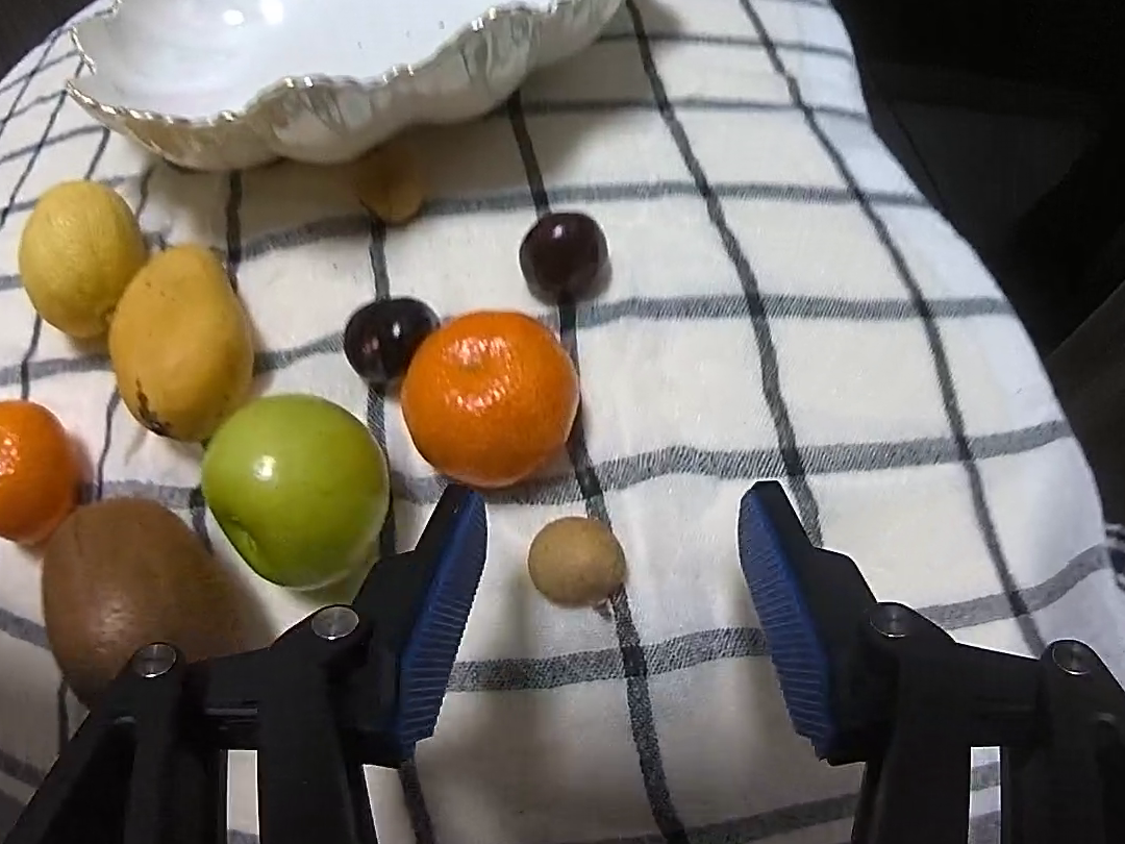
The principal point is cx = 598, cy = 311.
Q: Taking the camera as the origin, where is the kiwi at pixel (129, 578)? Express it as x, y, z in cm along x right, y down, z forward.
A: (-11.0, 5.7, 10.8)
